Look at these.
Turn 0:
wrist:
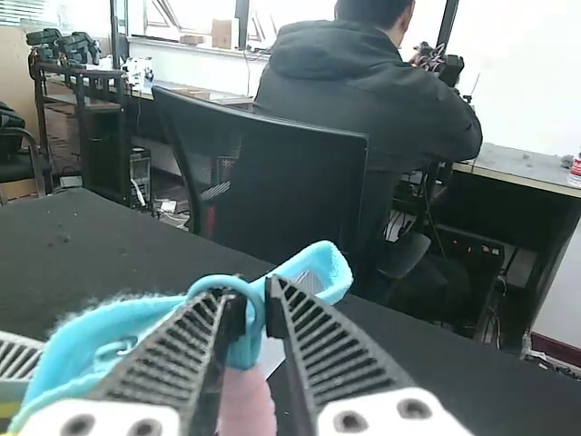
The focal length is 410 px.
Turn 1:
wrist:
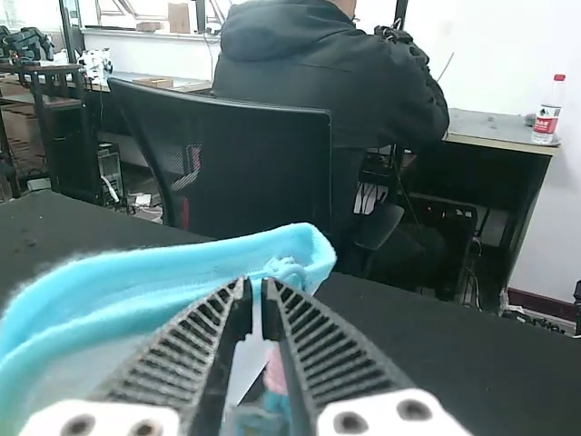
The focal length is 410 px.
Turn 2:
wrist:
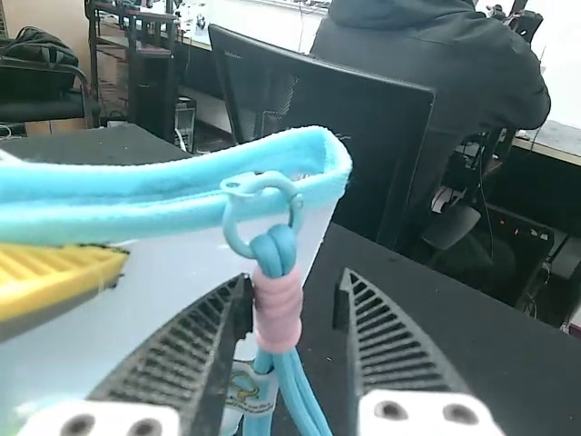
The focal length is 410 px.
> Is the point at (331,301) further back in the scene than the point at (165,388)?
Yes
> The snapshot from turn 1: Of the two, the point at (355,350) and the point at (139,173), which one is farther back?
Looks like the point at (139,173).
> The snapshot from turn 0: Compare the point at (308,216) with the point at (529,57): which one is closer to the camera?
The point at (308,216), I think.
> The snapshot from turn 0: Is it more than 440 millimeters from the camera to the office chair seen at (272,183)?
Yes
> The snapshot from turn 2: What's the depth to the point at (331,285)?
That's 398 millimeters.
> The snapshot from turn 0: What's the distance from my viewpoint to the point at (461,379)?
About 380 millimeters from the camera.
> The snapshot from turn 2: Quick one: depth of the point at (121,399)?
Looks like 80 millimeters.
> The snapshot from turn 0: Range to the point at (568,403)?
Looks like 364 millimeters.
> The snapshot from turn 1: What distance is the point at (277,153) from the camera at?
It's about 684 millimeters away.
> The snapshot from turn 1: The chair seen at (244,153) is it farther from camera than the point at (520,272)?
No
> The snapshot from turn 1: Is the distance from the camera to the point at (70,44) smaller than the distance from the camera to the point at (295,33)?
No
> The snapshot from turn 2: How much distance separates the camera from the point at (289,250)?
Approximately 127 millimeters.
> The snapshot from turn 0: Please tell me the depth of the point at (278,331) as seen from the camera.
Somewhere near 120 millimeters.
